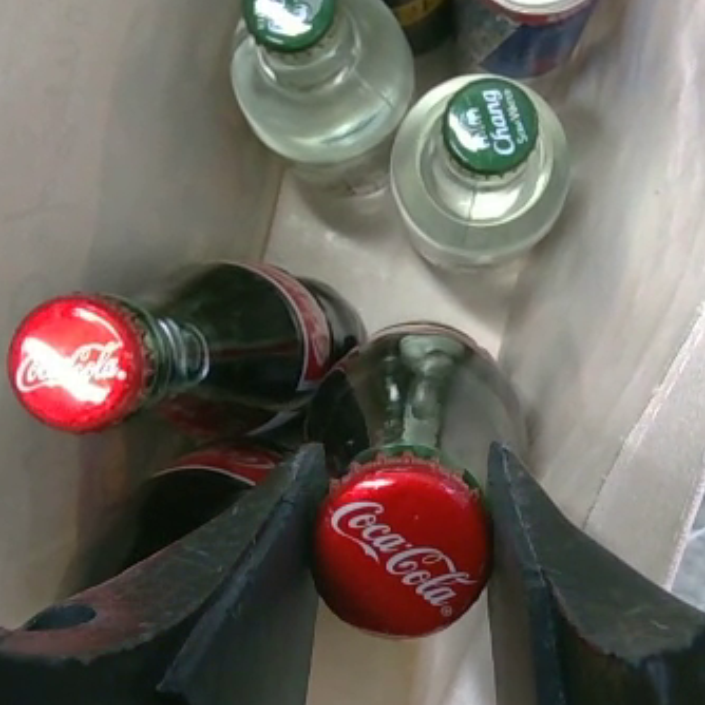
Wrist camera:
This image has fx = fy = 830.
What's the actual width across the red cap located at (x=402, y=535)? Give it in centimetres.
2.6 cm
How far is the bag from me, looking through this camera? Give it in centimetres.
20.1 cm
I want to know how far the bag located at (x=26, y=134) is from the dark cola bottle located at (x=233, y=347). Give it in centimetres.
7.2 cm
